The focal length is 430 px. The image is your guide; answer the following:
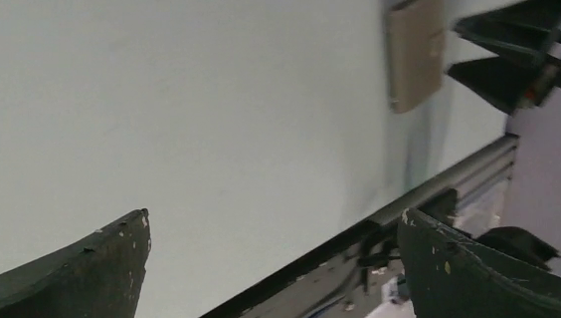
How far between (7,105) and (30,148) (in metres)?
0.025

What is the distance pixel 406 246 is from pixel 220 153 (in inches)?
7.77

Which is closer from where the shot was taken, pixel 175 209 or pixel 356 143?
pixel 175 209

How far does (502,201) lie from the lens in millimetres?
749

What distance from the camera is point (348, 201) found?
44.1 cm

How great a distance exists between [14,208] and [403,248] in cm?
20.5

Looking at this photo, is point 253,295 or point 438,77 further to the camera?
point 438,77

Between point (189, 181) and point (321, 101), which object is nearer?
point (189, 181)

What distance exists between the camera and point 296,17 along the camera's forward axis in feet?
1.081

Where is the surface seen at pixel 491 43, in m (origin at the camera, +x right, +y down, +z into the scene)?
(0.181, -0.099, 0.367)

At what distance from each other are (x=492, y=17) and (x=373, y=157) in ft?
0.552

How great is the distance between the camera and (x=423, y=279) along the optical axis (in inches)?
4.81

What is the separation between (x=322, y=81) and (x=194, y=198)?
0.148m

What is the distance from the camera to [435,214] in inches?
22.22

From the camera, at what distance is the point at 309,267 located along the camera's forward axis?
428 mm

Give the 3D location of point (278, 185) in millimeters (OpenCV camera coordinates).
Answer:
(-2, 23, 365)

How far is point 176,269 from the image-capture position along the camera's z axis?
1.036 ft

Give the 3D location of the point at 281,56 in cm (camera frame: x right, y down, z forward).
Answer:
(0.1, -7.8, 32.9)

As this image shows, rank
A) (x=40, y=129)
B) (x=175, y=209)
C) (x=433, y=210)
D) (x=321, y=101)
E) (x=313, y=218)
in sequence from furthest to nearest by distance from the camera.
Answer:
1. (x=433, y=210)
2. (x=313, y=218)
3. (x=321, y=101)
4. (x=175, y=209)
5. (x=40, y=129)

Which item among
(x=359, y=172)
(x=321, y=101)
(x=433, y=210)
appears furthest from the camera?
(x=433, y=210)

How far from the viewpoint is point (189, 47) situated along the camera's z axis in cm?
27.5

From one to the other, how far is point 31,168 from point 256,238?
7.35 inches

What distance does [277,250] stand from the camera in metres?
0.387
